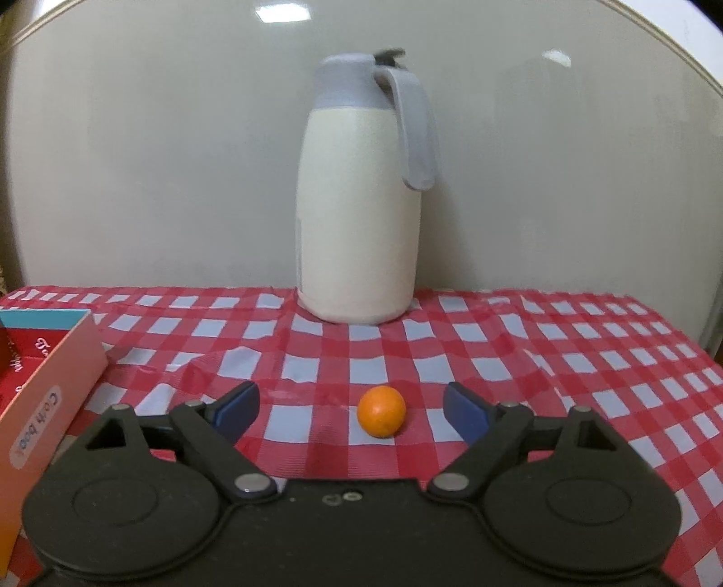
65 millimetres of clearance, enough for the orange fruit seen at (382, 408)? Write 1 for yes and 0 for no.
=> 1
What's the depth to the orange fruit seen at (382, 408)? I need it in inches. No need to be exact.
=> 8 inches
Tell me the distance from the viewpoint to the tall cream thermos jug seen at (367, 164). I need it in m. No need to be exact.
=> 0.27 metres
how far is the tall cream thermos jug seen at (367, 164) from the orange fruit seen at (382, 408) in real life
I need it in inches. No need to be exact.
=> 8 inches
